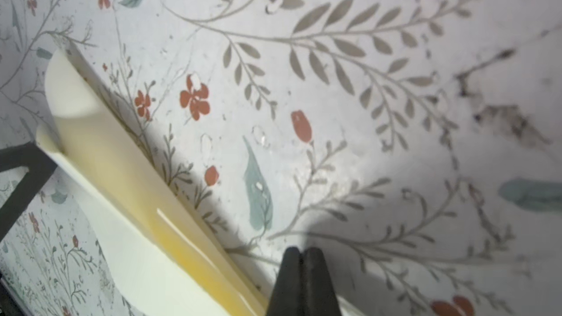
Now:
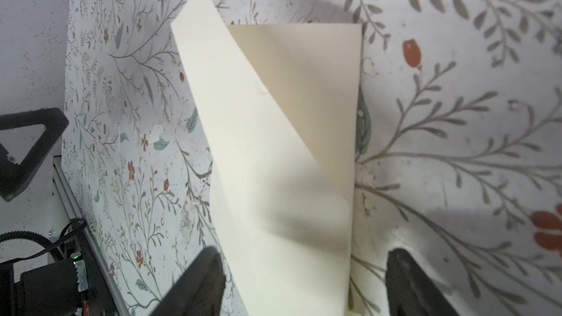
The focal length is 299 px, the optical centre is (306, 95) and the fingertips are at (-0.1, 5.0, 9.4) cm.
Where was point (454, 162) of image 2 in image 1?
[356, 246]
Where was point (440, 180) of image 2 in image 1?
[346, 262]
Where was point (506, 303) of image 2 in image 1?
out of view
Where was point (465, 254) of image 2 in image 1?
out of view
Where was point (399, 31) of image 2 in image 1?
[286, 99]
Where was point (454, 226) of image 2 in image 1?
[364, 307]
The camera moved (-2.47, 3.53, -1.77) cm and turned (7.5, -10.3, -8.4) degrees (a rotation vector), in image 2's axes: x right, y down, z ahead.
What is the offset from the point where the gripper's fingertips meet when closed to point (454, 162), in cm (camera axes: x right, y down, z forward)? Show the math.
Same point in image 1: (356, 246)
Lens distortion: small
With the camera's turn undone = (356, 246) rotated by (-7.5, 10.3, 8.4) degrees = (391, 318)
Parallax in y = 318 − 162 = 156 px
Pixels from centre = 318 − 95 = 223 px
Depth = (focal length × move down − pixels from centre × move ahead) ÷ parallax = (299 × 3.53 − 223 × (-1.77)) ÷ 156 = (1055.47 − (-394.71)) ÷ 156 = 1450.18 ÷ 156 = 9.3 cm
Right of the camera ≈ 4.7 cm
Down from the camera ≈ 1.9 cm
Offset = (right, down, depth) − fingertips = (4.7, 1.9, 9.3) − (-0.1, 5.0, 9.4) = (4.8, -3.1, -0.1) cm
Is that point where the fingertips would close? no
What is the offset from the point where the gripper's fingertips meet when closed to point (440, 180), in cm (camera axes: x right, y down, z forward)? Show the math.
Same point in image 1: (346, 262)
Lens distortion: small
With the camera's turn undone = (346, 262) rotated by (-7.5, 10.3, 8.4) degrees = (377, 334)
Parallax in y = 334 − 180 = 154 px
Pixels from centre = 334 − 95 = 239 px
Depth = (focal length × move down − pixels from centre × move ahead) ÷ parallax = (299 × 3.53 − 239 × (-1.77)) ÷ 154 = (1055.47 − (-423.03)) ÷ 154 = 1478.5 ÷ 154 = 9.6 cm
Right of the camera ≈ 4.3 cm
Down from the camera ≈ 2.5 cm
Offset = (right, down, depth) − fingertips = (4.3, 2.5, 9.6) − (-0.1, 5.0, 9.4) = (4.4, -2.5, 0.2) cm
Is that point where the fingertips would close? no
